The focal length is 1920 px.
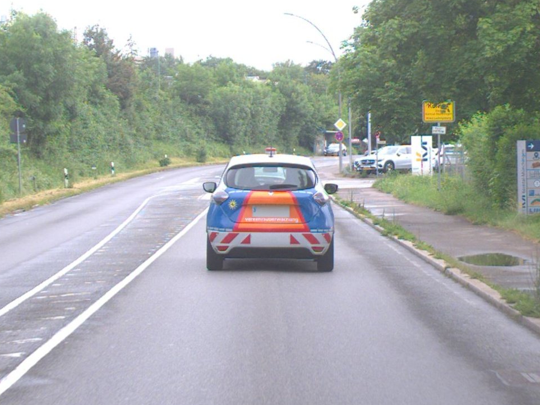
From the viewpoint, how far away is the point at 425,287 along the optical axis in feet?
72.4

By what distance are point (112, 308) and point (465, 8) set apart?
26.1 meters

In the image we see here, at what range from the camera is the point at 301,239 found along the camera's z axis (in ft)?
80.1

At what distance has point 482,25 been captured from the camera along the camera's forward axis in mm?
44732

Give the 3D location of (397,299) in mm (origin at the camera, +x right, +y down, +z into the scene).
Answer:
(1349, 1018, 20273)

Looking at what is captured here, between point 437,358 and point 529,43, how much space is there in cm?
2670

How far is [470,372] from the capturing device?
13.6m

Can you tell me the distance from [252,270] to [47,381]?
11.9 metres

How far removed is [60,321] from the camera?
17.2m

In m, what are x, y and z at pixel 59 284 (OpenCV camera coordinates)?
(-2.44, 0.95, 22.38)

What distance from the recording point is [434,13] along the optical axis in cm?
4326

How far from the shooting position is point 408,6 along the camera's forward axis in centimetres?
4356

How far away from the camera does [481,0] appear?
44.2 meters

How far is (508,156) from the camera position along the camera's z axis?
4933 cm

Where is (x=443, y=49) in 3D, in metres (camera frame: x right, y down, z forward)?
(3.89, -3.40, 42.91)
